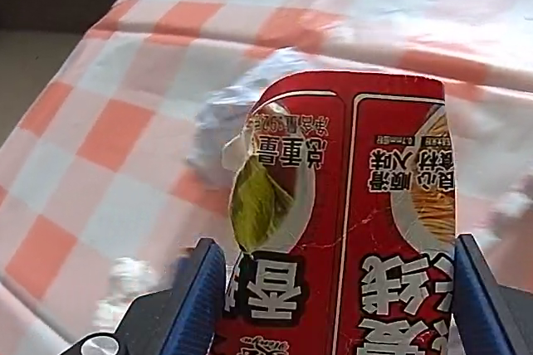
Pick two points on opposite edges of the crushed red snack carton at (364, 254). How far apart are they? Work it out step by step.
Actual span ≈ 4.6 cm
Endpoints: (236, 240), (452, 264)
Span in pixels = √((452 - 236)² + (264 - 240)²) = 217 px
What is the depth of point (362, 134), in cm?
11.2
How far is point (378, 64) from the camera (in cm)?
32.7
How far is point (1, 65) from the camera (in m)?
1.063
